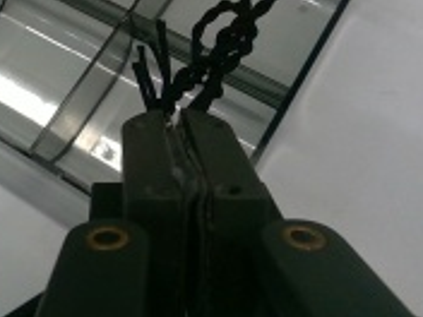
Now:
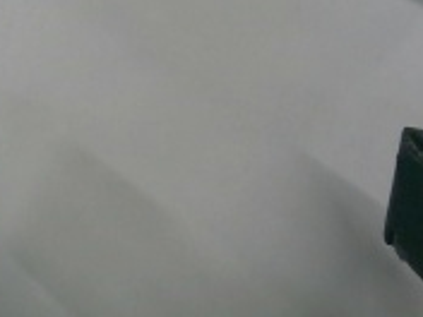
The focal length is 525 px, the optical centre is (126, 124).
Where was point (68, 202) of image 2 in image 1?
out of view
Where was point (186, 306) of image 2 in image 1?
out of view
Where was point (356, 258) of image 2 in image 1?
out of view
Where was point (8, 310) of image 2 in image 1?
out of view
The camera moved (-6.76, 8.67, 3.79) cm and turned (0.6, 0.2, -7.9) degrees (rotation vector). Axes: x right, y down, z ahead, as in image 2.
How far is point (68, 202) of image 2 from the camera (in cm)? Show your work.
Match in image 1: out of view, so can't triangulate
Depth ≈ 11.7 cm
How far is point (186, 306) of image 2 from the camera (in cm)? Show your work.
Match in image 1: out of view, so can't triangulate
Depth ≈ 10.7 cm
